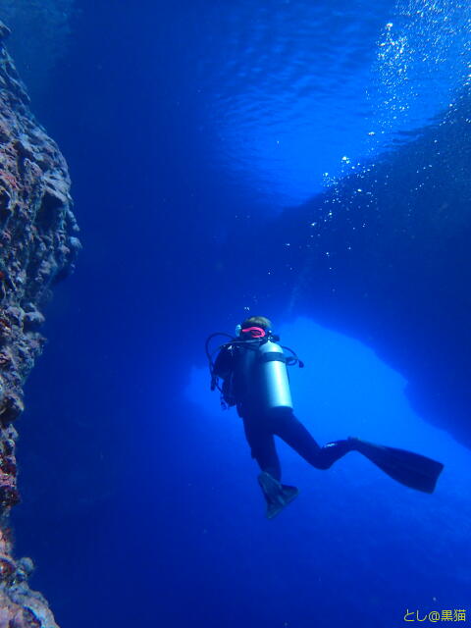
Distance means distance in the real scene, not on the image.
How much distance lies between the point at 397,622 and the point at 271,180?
1817cm

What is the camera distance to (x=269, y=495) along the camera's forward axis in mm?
4238

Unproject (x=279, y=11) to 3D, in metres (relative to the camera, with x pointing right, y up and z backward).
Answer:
(0.96, 6.65, -7.62)

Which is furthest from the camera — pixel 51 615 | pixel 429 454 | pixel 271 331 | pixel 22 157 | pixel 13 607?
pixel 429 454

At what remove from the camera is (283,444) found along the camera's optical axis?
124 feet

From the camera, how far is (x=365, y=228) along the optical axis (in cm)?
1307

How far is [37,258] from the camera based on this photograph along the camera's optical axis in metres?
5.04

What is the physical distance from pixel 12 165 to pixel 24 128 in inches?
109

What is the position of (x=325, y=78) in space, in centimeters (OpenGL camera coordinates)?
(231, 605, -892)

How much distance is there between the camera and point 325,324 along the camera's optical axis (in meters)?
20.3

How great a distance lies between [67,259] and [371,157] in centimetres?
964

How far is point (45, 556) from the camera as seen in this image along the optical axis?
1422 cm

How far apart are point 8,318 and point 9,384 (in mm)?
741

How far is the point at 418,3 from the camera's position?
7.05m

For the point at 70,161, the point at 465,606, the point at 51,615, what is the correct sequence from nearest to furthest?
the point at 51,615, the point at 70,161, the point at 465,606

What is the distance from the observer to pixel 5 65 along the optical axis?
7102 mm

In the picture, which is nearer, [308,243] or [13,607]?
[13,607]

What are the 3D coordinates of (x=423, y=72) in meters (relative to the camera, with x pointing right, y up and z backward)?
(4.59, 5.90, -8.46)

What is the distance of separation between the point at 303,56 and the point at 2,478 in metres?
10.1

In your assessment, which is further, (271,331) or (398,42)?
(398,42)

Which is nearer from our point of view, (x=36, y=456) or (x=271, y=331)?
(x=271, y=331)

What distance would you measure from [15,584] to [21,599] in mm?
686

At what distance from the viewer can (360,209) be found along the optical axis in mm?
12664
